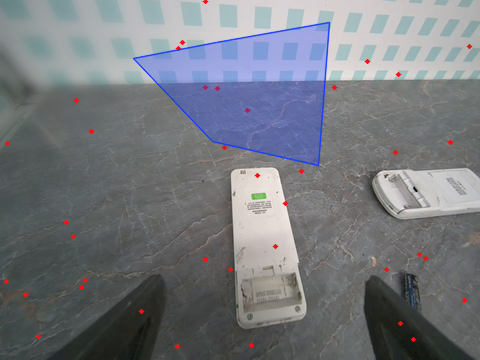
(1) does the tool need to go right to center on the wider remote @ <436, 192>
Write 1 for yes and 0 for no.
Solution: 1
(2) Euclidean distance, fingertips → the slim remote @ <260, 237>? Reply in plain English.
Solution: Around 3.5 inches to the slim remote @ <260, 237>.
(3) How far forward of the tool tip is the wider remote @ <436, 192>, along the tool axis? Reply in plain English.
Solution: I'd say 5.4 inches.
